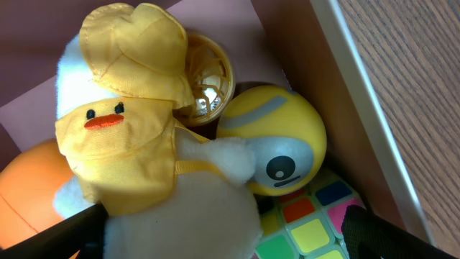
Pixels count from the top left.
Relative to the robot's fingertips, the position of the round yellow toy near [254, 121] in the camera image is higher.
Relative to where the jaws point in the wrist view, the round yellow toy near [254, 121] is 2.6 cm up.
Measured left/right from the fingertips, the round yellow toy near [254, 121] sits 1.2 cm to the right.
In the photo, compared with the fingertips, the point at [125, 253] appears lower.
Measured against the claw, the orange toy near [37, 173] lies left.
